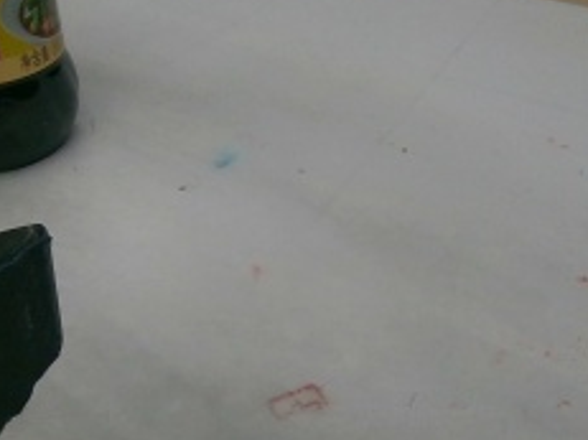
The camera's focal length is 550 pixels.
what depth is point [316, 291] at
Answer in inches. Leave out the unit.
6.5
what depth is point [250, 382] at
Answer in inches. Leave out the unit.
5.5
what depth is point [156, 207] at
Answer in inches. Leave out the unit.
7.5
